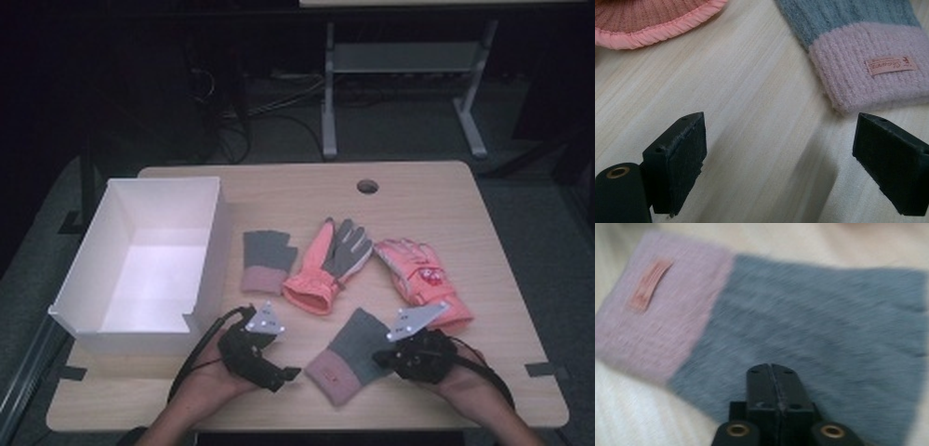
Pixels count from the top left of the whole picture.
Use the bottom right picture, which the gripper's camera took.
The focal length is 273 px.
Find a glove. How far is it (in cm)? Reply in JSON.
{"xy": [815, 315], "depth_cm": 13.1}
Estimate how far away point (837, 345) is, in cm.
12.7
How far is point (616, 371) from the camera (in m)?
0.14
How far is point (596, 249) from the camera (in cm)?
16.8
